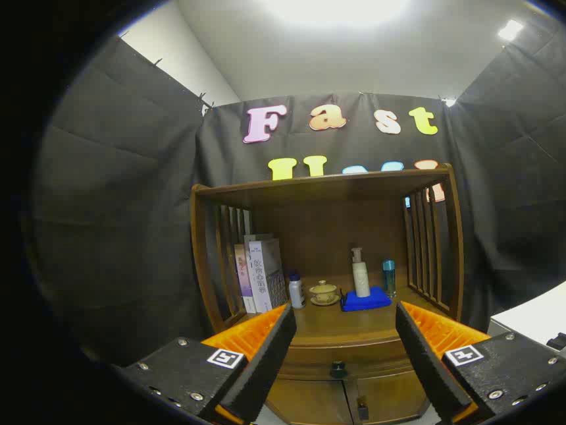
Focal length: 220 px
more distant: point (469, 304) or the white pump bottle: point (469, 304)
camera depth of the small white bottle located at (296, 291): 58.1 centimeters
